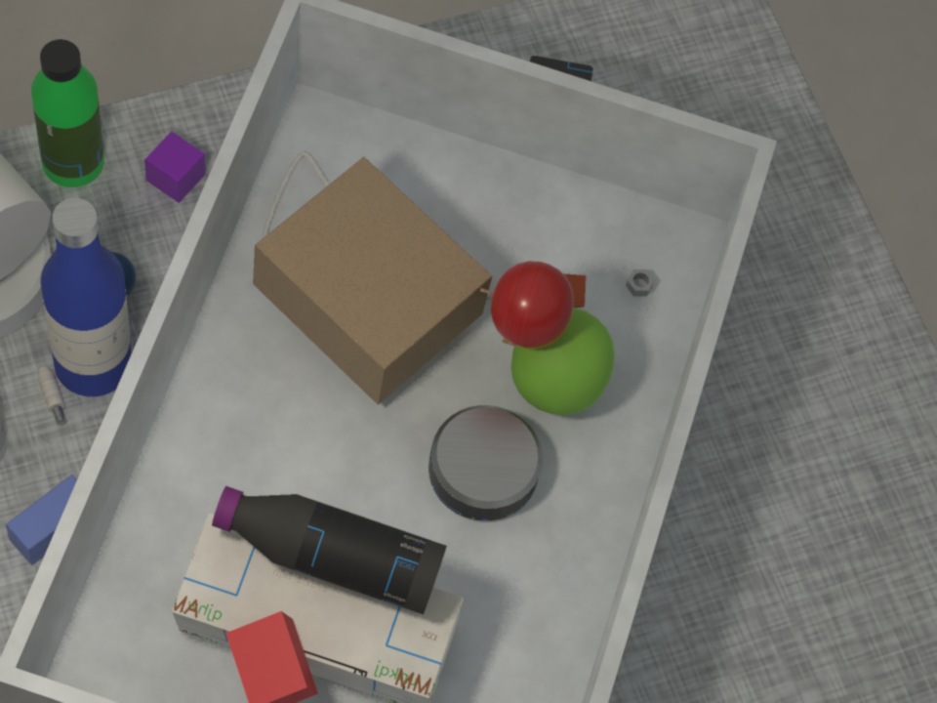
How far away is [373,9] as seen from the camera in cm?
295.5

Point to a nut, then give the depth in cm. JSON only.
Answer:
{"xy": [639, 275], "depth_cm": 185.1}

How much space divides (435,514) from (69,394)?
29.7cm

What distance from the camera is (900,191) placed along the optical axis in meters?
2.908

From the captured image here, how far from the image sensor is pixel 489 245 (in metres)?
1.856

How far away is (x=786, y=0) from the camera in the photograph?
9.910 feet

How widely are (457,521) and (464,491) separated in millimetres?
37

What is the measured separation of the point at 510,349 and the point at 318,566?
302 millimetres

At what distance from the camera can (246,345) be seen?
70.77 inches

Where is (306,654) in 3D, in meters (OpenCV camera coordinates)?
(-0.114, 0.214, 1.620)

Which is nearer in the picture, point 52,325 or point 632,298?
point 52,325

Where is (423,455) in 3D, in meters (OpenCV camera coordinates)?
(-0.035, 0.080, 1.770)

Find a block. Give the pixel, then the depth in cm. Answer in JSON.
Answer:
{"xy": [271, 661], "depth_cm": 158.6}

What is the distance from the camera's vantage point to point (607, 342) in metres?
1.750

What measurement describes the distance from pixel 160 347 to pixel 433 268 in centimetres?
21.6

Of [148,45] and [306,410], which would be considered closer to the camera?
[306,410]

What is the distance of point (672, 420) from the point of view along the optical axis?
1.737 m

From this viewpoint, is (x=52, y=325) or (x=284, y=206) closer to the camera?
(x=52, y=325)

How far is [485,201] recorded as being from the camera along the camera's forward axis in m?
1.874
